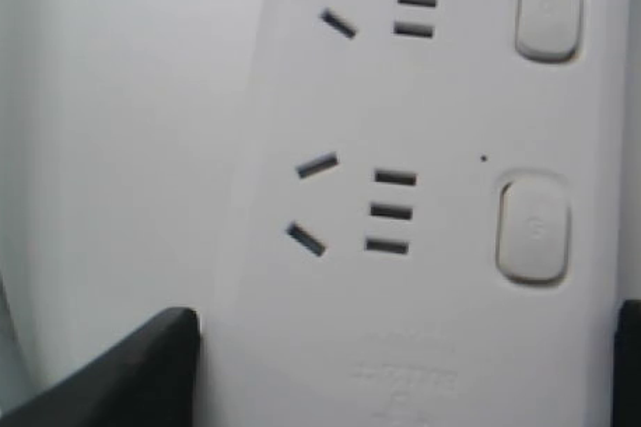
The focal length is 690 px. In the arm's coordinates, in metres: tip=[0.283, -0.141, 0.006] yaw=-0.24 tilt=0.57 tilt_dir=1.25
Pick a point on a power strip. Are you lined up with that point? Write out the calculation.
Power strip: at (402, 356)
Spot straight below the gripper: (409, 382)
Offset right in the picture ~ -0.001 m
Offset up in the picture ~ 0.005 m
Picture right, in the arm's axes = (cos(yaw), sin(yaw)) = (cos(-0.24), sin(-0.24)) = (0.971, -0.238)
Picture up, in the arm's axes = (-sin(yaw), cos(yaw)) = (0.238, 0.971)
Move = offset right * picture right + offset up * picture up = -0.001 * (0.971, -0.238) + 0.005 * (0.238, 0.971) = (0.000, 0.005) m
Goal = tip + move = (0.283, -0.141) + (0.000, 0.005) = (0.283, -0.136) m
Distance to move = sqrt(0.000**2 + 0.005**2) = 0.005 m
Lined up (within 0.02 m)? 0.005 < 0.02, so yes
